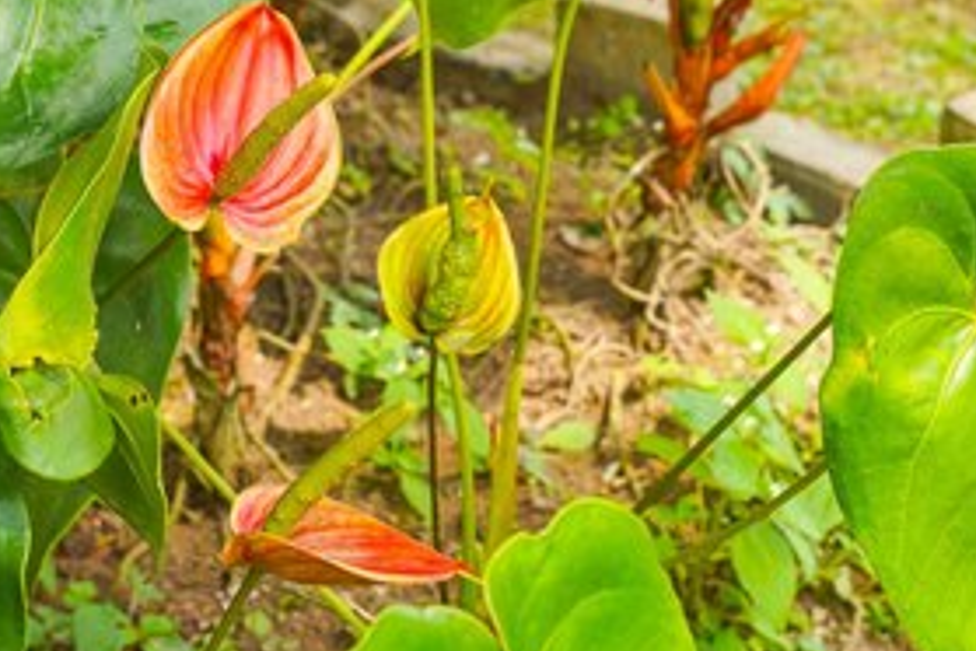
- With the gripper opened to 0.2 ft, will the orange anthurium flower near <229, 120> fit between the fingers? Yes or no?
- no
- Camera distance of the green stem near <529, 299>? Measure in feet.
- I'd say 6 ft.
- Can the hand, opened 0.28 ft, get around the yellow-green anthurium bud near <453, 274>? Yes or no?
- yes
- Tell me how far into the scene the orange anthurium flower near <229, 120> sits, measured from the camera. Measure in feet.
- Looks like 5 ft.
